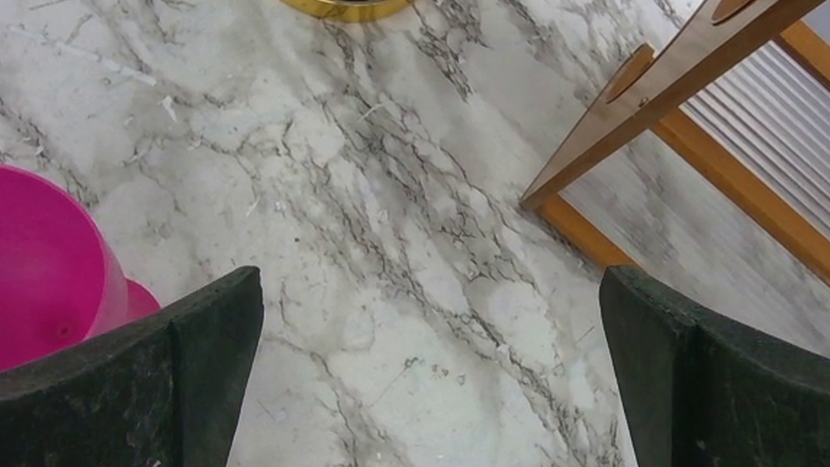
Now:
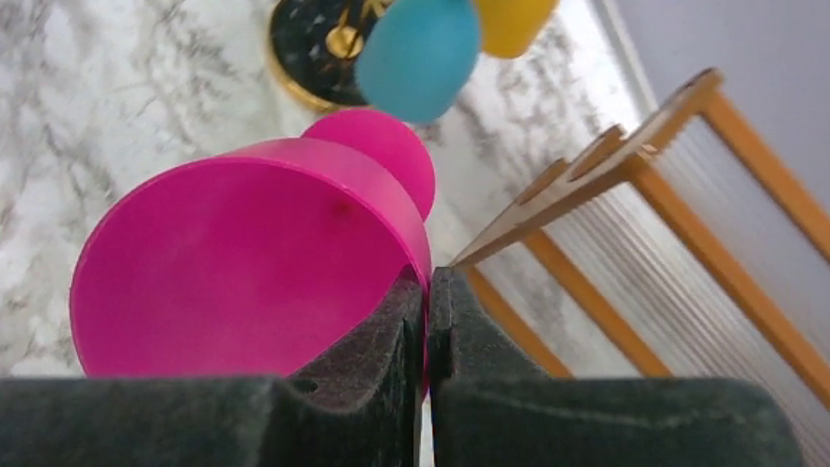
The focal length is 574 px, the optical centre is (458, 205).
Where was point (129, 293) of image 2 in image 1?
moved
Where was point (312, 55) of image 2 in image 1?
out of view
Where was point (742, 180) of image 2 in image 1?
out of view
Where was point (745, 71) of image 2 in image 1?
out of view
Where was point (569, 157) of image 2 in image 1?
[645, 48]
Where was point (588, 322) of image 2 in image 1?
[706, 252]
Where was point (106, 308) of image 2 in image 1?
moved
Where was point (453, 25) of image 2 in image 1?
out of view
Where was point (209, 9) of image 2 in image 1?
out of view
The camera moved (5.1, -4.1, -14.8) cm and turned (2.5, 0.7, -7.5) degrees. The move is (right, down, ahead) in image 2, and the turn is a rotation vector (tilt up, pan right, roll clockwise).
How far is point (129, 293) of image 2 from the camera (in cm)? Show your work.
Same point in image 1: it moved, so can't triangulate
Depth ≈ 14.1 cm
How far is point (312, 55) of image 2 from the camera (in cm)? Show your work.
Same point in image 1: out of view, so can't triangulate
Depth ≈ 57.7 cm
